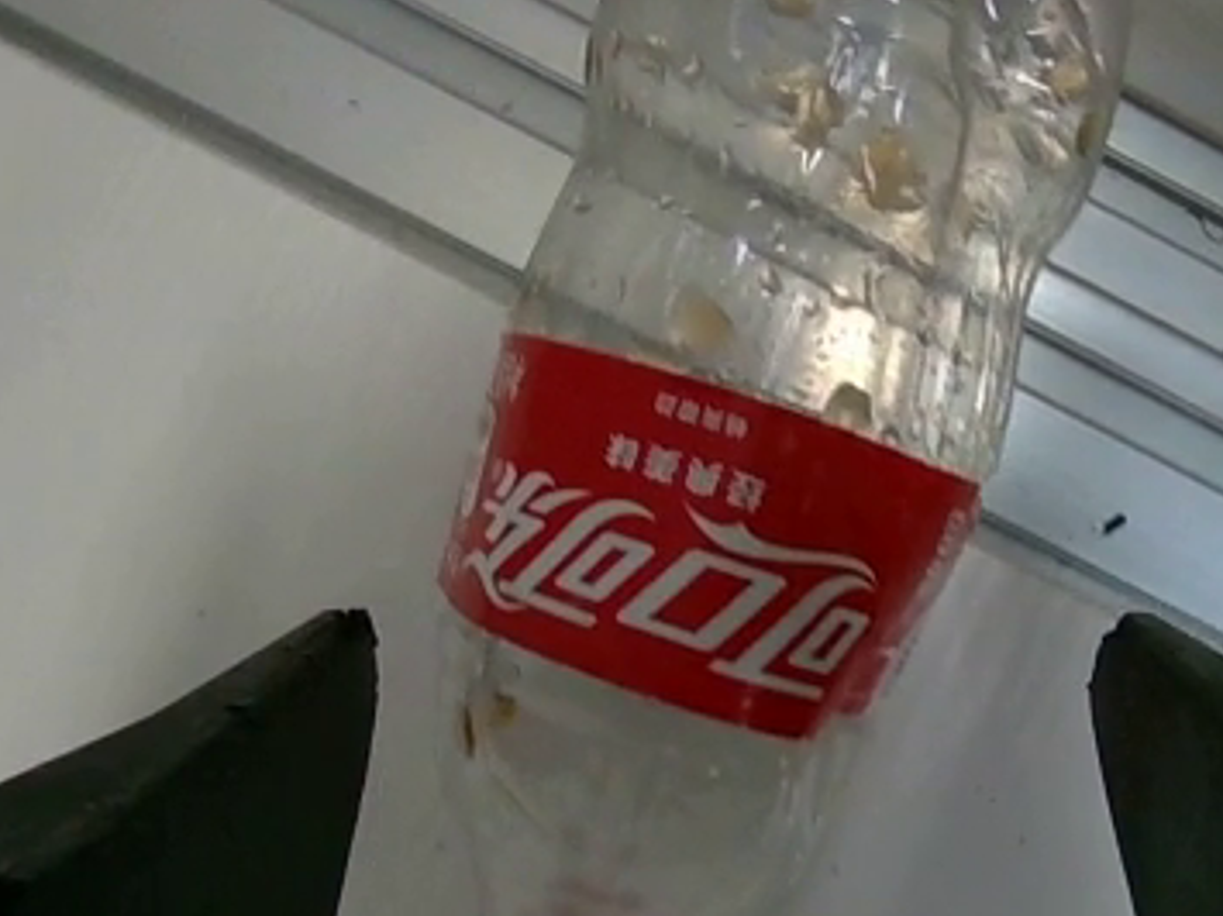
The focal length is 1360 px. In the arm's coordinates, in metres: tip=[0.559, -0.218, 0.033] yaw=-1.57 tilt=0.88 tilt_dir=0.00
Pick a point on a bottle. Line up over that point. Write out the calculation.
Bottle: at (852, 67)
Going straight down, the gripper lands at: (733, 644)
Error right in the image ≈ 0.012 m
Error up in the image ≈ 0.060 m
Image right, in the arm's axes = (cos(yaw), sin(yaw)) = (cos(-1.57), sin(-1.57)) = (0.001, -1.000)
Image up, in the arm's axes = (-sin(yaw), cos(yaw)) = (1.000, 0.001)
Move = error right · image right + error up · image up = 0.012 · (0.001, -1.000) + 0.060 · (1.000, 0.001) = (0.060, -0.012) m
Goal = tip + move = (0.559, -0.218) + (0.060, -0.012) = (0.619, -0.230) m
Distance to move = √(0.060² + (-0.012)²) = 0.061 m
Lined up before the move (within 0.02 m)? 0.061 ≥ 0.02, so no
